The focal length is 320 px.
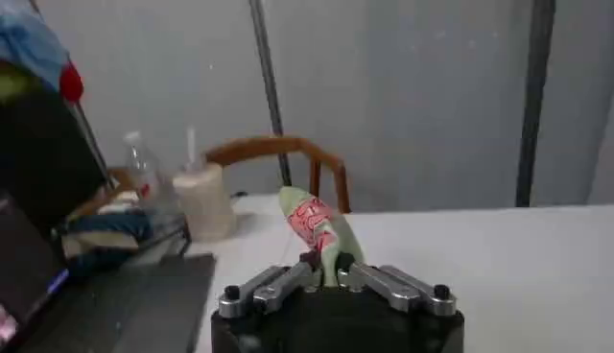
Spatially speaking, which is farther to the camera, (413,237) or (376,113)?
(376,113)

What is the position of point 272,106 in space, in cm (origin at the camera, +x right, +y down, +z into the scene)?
(-18.1, -38.0, 163.5)

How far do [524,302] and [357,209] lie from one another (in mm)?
1425

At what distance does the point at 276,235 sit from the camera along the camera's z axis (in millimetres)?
626

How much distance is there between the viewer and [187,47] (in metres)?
1.59

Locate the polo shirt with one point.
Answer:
(317, 230)

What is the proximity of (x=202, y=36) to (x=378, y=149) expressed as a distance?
1047 mm

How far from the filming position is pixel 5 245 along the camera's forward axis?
17.86 inches

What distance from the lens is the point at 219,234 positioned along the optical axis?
0.63m

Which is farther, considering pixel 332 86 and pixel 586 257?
pixel 332 86

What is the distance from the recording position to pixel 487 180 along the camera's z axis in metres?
1.62

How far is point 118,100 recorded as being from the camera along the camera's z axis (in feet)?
5.90

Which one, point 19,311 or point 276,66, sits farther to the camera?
point 276,66

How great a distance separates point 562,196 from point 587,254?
1434mm

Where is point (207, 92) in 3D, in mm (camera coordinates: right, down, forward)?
(-534, -469, 1681)

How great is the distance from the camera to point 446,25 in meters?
1.37

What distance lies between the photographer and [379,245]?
1.801 ft

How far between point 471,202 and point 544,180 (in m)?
0.35
